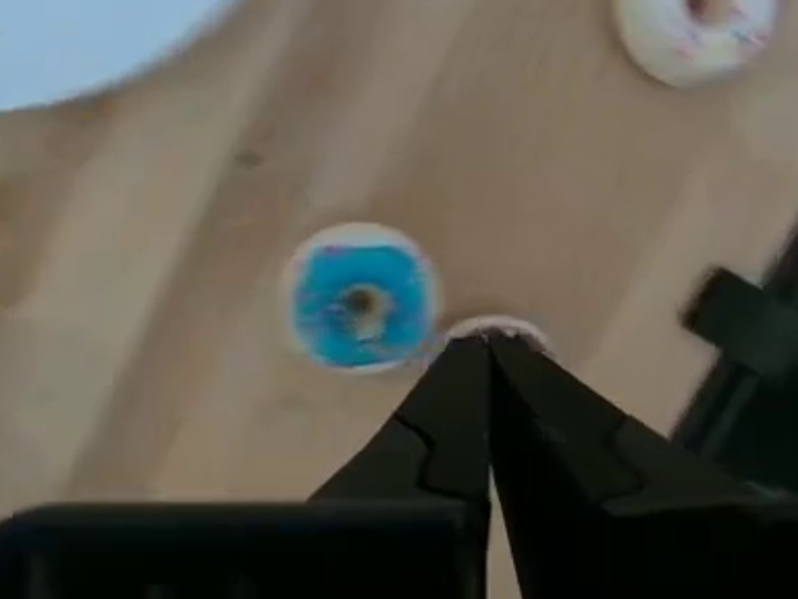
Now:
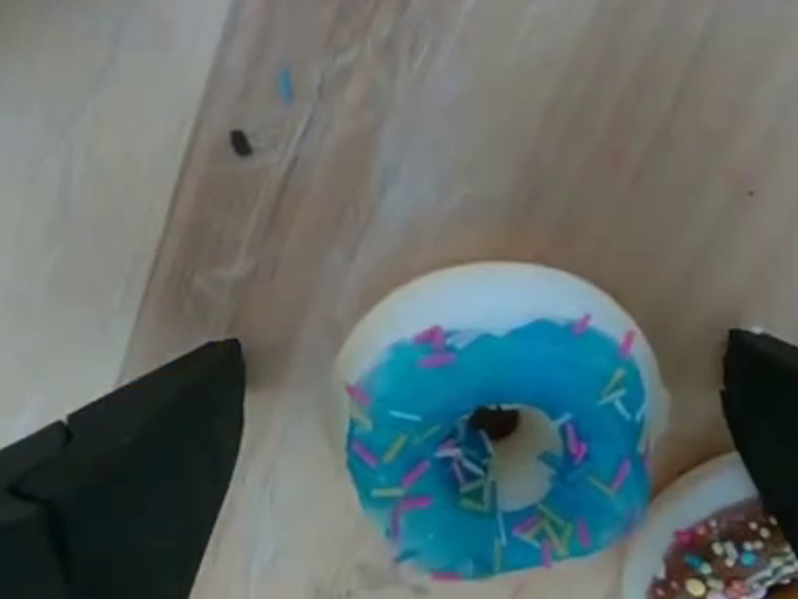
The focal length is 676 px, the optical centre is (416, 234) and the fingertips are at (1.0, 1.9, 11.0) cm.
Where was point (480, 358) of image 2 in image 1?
[353, 259]
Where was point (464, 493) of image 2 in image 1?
[340, 330]
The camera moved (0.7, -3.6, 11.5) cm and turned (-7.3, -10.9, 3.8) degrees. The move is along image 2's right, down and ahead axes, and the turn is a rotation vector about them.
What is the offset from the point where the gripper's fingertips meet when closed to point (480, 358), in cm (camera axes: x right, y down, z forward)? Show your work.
Same point in image 1: (353, 259)
Lens distortion: small
Corrected for the turn = (353, 259) rotated by (7.3, 10.9, -3.8) degrees = (481, 172)
Disparity in y = 172 − 358 = -186 px
Pixels from centre = 172 − 234 = -62 px
Depth = (focal length × move down − pixels from centre × move ahead) / disparity = (676 × (-3.6) − (-62) × 11.5) / (-186) = (-2433.6 − (-713)) / (-186) = -1720.6 / (-186) = 9.3 cm
Right of the camera = (x − centre x) × depth / focal length = (480 − 416) × 9.3 / 676 = 0.9 cm
Down from the camera = (y − centre y) × depth / focal length = (358 − 234) × 9.3 / 676 = 1.7 cm
Offset = (right, down, depth) − fingertips = (0.9, 1.7, 9.3) − (1.0, 1.9, 11.0) = (-0.1, -0.2, -1.7) cm
If I closed now, would that point be between the fingertips? yes
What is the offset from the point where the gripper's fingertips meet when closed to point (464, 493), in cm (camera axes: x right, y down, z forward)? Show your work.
Same point in image 1: (340, 330)
Lens distortion: small
Corrected for the turn = (340, 330) rotated by (7.3, 10.9, -3.8) degrees = (473, 243)
Disparity in y = 243 − 493 = -250 px
Pixels from centre = 243 − 234 = 9 px
Depth = (focal length × move down − pixels from centre × move ahead) / disparity = (676 × (-3.6) − 9 × 11.5) / (-250) = (-2433.6 − 103.5) / (-250) = -2537.1 / (-250) = 10.1 cm
Right of the camera = (x − centre x) × depth / focal length = (464 − 416) × 10.1 / 676 = 0.7 cm
Down from the camera = (y − centre y) × depth / focal length = (493 − 234) × 10.1 / 676 = 3.9 cm
Offset = (right, down, depth) − fingertips = (0.7, 3.9, 10.1) − (1.0, 1.9, 11.0) = (-0.3, 2.0, -0.9) cm
If I closed now, would that point be between the fingertips? maybe
